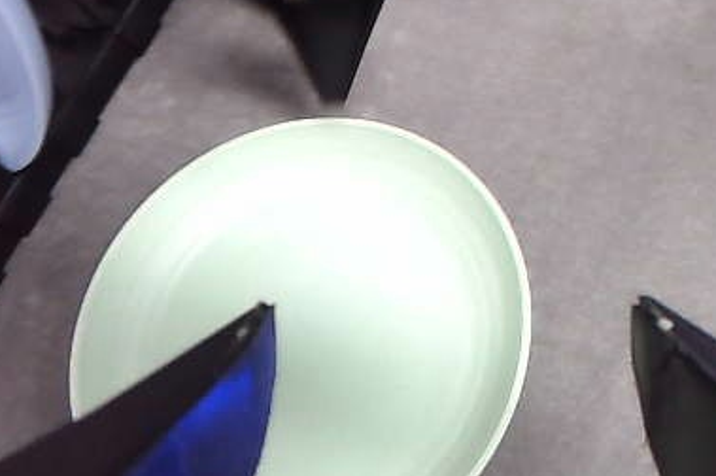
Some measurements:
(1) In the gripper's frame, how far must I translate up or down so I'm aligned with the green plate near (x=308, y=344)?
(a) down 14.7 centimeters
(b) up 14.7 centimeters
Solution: a
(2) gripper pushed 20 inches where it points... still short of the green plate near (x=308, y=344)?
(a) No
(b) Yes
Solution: a
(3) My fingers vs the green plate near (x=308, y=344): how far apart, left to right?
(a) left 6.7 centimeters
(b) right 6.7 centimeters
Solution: a
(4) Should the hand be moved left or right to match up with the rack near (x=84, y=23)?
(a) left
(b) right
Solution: a
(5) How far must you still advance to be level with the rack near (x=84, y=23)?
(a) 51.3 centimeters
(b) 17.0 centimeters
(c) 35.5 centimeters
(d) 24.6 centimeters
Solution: c
